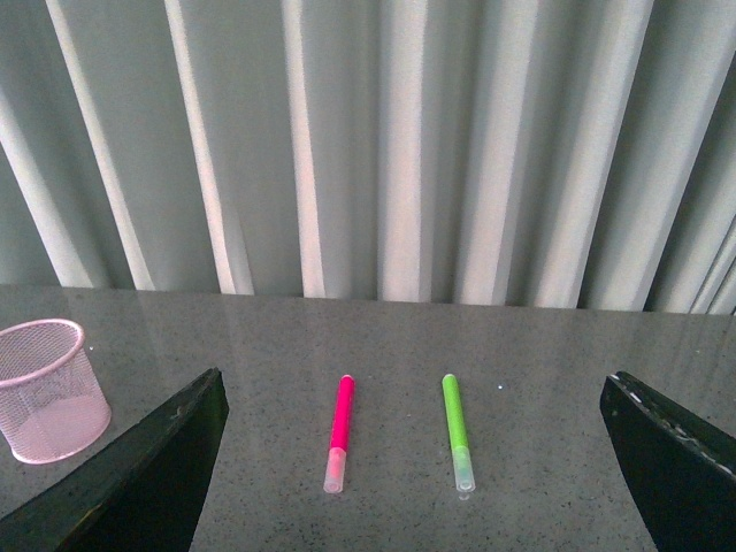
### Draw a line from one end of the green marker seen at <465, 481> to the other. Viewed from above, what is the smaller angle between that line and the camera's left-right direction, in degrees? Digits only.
87

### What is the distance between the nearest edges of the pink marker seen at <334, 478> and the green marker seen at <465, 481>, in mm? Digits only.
92

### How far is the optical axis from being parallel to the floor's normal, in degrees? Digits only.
62

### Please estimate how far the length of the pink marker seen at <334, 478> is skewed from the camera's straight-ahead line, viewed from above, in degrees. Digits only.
3

